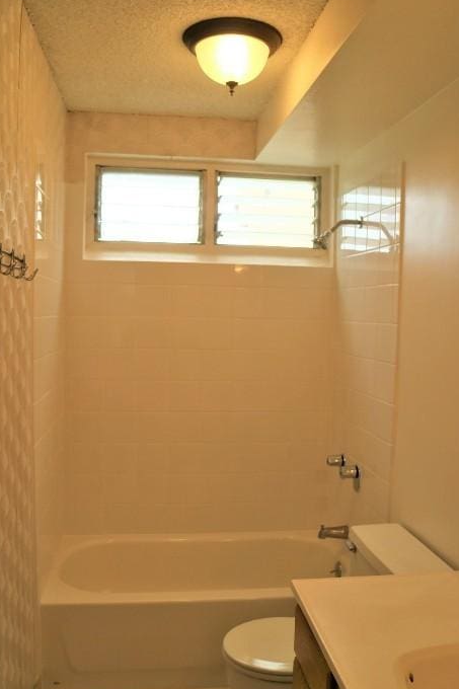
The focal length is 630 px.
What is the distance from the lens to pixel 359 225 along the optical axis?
287cm

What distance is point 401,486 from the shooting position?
234cm

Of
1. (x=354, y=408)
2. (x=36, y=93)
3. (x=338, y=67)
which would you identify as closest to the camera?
(x=338, y=67)

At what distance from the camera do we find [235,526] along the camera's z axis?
3.31 meters

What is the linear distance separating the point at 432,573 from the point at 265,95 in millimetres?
2078

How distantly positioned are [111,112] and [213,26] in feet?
3.73

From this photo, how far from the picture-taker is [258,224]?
11.2 feet

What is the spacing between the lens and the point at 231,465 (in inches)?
130

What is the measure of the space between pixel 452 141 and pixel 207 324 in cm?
157

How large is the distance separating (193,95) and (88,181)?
0.75m

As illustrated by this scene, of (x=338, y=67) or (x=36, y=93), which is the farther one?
(x=36, y=93)

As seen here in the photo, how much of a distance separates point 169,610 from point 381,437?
1125 mm

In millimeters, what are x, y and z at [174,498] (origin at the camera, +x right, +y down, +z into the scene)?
(-284, 796, 3264)

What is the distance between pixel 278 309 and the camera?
3.29 metres

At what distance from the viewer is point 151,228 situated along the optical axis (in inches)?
131

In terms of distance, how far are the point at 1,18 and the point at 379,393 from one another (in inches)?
73.8

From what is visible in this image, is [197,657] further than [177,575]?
No

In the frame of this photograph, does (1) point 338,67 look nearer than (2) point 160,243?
Yes

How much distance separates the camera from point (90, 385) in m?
3.19

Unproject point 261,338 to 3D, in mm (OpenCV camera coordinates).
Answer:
(168, -28, 3279)

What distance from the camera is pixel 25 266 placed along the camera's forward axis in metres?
2.12

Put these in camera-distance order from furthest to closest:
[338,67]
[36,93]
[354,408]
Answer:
[354,408] > [36,93] > [338,67]

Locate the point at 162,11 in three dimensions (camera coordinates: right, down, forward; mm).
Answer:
(-217, -1079, 2073)
